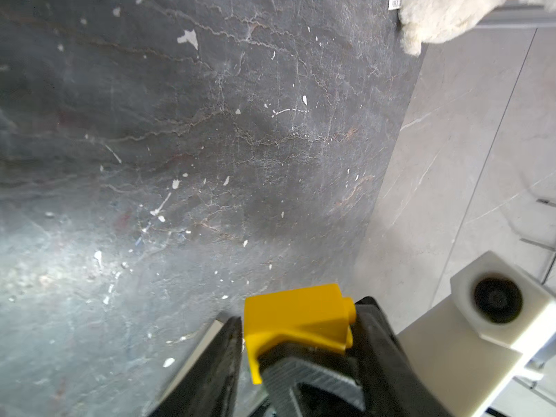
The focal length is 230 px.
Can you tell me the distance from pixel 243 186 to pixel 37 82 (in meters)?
0.114

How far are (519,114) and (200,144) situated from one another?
0.623m

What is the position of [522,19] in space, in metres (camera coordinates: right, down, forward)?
(0.496, -0.360, 0.415)

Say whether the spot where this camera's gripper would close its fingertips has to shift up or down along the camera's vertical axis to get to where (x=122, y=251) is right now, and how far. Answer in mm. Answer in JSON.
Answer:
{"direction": "up", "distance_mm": 26}

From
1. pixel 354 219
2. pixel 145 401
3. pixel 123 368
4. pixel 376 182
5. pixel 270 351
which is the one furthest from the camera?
pixel 376 182

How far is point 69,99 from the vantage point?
96 millimetres

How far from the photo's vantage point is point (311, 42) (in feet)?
0.612

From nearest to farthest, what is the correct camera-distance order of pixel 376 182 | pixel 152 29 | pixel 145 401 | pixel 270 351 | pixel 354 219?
pixel 270 351 < pixel 152 29 < pixel 145 401 < pixel 354 219 < pixel 376 182

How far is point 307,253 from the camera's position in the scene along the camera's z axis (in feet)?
1.043

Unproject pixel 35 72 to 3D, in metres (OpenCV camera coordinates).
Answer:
(-0.084, -0.044, 0.087)

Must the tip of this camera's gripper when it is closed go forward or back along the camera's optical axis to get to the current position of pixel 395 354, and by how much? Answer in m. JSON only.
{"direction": "back", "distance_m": 0.028}

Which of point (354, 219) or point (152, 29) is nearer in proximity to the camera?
point (152, 29)

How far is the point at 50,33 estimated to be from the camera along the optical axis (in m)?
0.086

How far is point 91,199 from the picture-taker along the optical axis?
0.371 ft

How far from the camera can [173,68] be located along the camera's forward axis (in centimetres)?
11.8

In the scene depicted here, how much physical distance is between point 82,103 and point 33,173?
0.100 feet

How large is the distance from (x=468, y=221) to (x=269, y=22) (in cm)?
55.2

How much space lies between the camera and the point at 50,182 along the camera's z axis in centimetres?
10.1

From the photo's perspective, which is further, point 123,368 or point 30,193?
point 123,368

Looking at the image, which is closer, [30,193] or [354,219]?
[30,193]

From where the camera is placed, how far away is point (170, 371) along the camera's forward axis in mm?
191

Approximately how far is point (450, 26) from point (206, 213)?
0.362 meters

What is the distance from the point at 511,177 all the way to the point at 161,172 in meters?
0.619

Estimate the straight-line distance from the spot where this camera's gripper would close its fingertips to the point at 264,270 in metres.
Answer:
0.152

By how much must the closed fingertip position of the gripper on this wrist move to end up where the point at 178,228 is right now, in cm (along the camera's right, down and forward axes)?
(-7.0, -3.6, 5.6)

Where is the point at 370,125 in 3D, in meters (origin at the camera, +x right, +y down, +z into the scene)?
(0.145, -0.121, 0.348)

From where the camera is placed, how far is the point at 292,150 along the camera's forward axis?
21.4 centimetres
